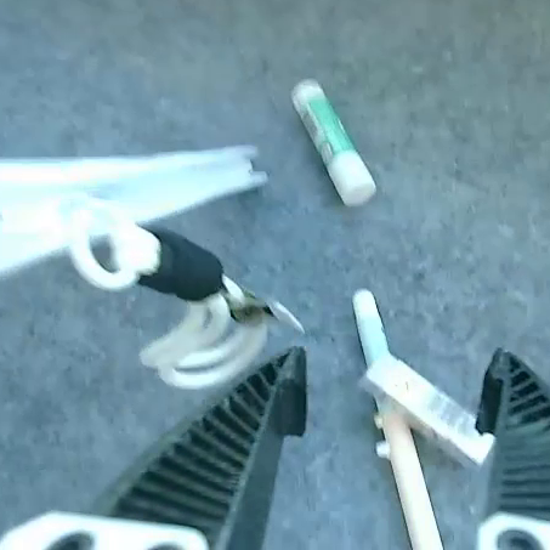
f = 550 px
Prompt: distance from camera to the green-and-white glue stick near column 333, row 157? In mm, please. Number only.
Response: 298

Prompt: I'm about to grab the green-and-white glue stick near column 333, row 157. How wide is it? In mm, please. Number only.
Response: 19

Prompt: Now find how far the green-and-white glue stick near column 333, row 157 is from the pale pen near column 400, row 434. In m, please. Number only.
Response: 0.148

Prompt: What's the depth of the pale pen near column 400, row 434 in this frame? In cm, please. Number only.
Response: 23.8

